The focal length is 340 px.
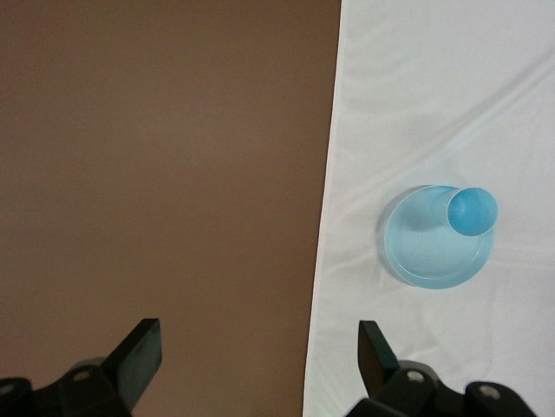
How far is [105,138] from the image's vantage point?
608 millimetres

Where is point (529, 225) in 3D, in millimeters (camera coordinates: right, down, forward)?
(431, 23, 576)

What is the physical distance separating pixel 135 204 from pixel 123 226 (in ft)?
0.16

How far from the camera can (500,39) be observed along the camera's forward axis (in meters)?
0.54

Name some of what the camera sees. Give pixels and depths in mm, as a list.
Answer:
- plate [428,256]: 591 mm

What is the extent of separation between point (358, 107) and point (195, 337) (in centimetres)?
52.0

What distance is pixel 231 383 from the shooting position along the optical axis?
654mm

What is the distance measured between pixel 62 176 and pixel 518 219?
82.5 centimetres

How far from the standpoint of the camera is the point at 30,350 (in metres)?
0.68

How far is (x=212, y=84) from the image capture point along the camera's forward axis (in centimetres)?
58.2

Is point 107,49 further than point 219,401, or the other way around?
point 219,401

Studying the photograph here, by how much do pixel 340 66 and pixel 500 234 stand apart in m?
0.40

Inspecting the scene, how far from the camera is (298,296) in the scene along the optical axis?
621 mm

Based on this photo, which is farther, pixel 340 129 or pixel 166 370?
pixel 166 370

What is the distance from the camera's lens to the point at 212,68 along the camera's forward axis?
22.78 inches

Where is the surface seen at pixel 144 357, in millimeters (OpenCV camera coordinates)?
(-54, 58, 134)

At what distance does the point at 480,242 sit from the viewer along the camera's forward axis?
1.898ft

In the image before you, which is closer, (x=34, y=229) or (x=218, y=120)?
(x=218, y=120)
